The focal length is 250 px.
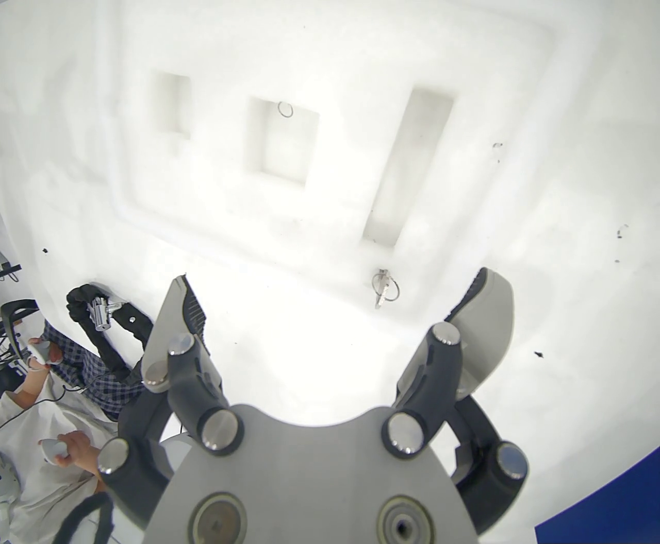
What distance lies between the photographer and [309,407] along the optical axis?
12.82 inches

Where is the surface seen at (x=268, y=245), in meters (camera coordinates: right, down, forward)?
(-0.043, -0.015, 0.199)

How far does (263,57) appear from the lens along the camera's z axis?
0.472ft

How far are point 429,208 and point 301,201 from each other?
8.5 cm

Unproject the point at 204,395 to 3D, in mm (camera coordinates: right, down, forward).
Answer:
(-33, 36, 68)

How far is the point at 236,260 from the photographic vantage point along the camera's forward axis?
0.245 meters

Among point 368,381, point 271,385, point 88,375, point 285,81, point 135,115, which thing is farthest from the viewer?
point 88,375

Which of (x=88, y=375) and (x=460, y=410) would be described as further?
(x=88, y=375)

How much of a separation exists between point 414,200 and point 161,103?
7.92 inches

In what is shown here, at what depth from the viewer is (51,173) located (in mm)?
310

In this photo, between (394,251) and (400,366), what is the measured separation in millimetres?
140

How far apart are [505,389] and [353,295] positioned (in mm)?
172

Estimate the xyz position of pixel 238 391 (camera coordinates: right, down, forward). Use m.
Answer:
(-0.126, 0.191, 0.368)

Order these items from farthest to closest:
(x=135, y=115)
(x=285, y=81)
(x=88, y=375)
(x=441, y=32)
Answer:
1. (x=88, y=375)
2. (x=135, y=115)
3. (x=285, y=81)
4. (x=441, y=32)

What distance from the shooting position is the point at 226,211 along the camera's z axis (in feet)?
0.653

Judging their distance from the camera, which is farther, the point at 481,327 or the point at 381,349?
the point at 381,349

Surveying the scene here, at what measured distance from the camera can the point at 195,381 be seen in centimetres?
7.1

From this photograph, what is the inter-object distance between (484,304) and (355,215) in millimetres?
101

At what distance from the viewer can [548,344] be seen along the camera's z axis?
186mm

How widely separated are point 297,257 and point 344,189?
2.53 inches

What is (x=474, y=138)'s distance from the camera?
0.126m

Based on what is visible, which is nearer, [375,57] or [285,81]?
[375,57]

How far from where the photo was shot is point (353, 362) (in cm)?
26.6
